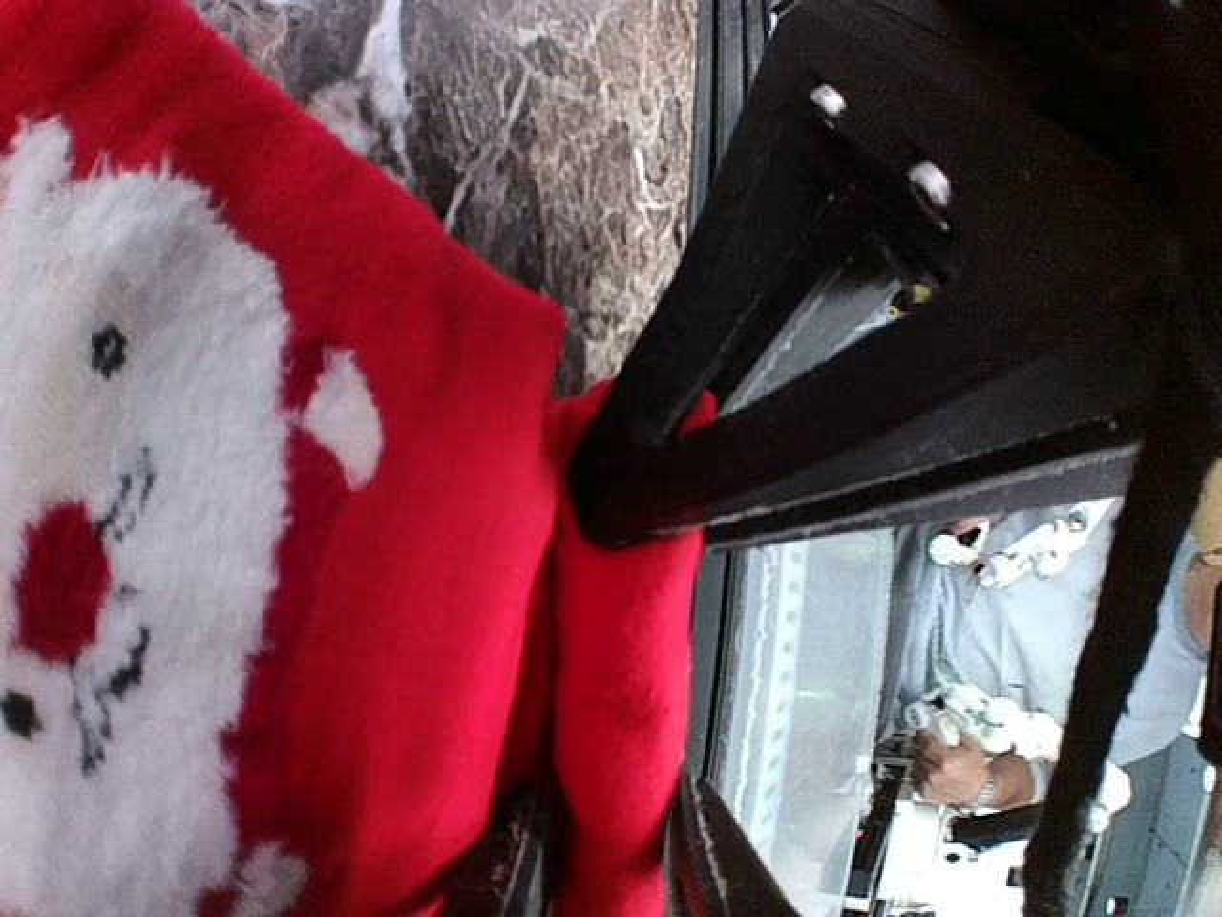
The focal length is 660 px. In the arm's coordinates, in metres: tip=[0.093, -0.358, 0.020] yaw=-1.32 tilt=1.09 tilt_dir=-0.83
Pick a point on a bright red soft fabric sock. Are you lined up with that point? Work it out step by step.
Bright red soft fabric sock: at (312, 612)
Going straight down, the gripper lands at: (593, 799)
Offset right in the picture ≈ -0.043 m
Offset up in the picture ≈ 0.038 m
Picture right, in the arm's axes = (cos(yaw), sin(yaw)) = (cos(-1.32), sin(-1.32)) = (0.248, -0.969)
Picture up, in the arm's axes = (-sin(yaw), cos(yaw)) = (0.969, 0.248)
Move = offset right * picture right + offset up * picture up = -0.043 * (0.248, -0.969) + 0.038 * (0.969, 0.248) = (0.026, 0.051) m
Target = tip + move = (0.093, -0.358) + (0.026, 0.051) = (0.119, -0.307) m
Distance to move = sqrt(0.026^2 + 0.051^2) = 0.057 m
Lined up (within 0.02 m)? 0.057 >= 0.02, so no
